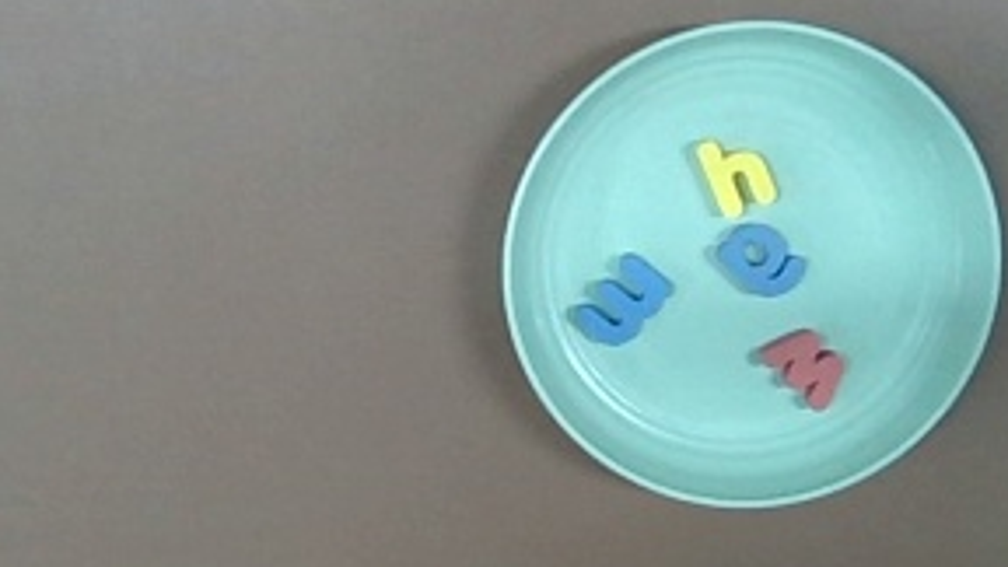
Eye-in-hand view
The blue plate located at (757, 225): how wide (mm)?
Roughly 198 mm
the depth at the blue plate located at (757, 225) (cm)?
Roughly 55.8 cm
